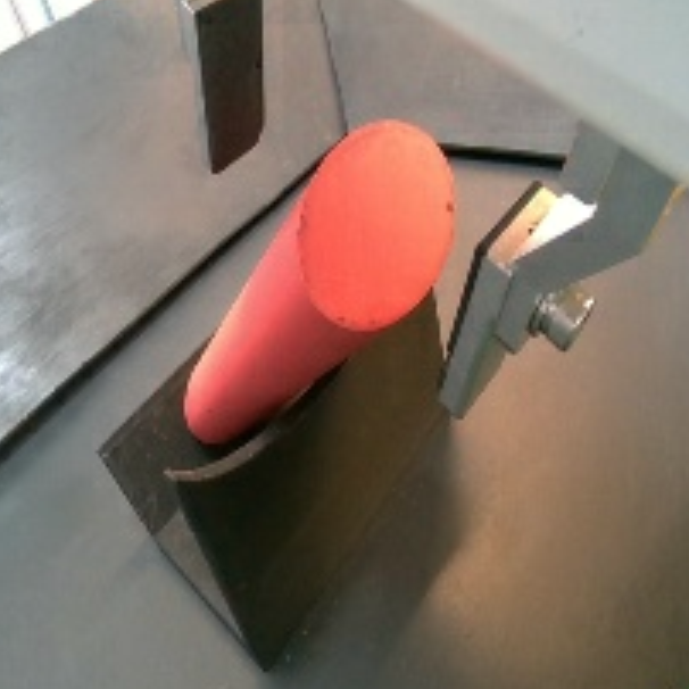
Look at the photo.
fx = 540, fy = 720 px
**Tell me the distance from the viewpoint to the spot at pixel (x=138, y=247). I need it in mm. Leave out the unit.**
383

**How much is the distance from the fixture @ (x=277, y=523) to the spot at pixel (x=513, y=462)? I need it in mm. Leave out the unit.**
99

**Which is closest to the camera between the spot at pixel (x=312, y=677) and the spot at pixel (x=513, y=462)?**
spot at pixel (x=312, y=677)

**Measure the straight-line distance from the spot at pixel (x=86, y=127) to the spot at pixel (x=138, y=247). I need it in mm. Leave out the unit.**
88

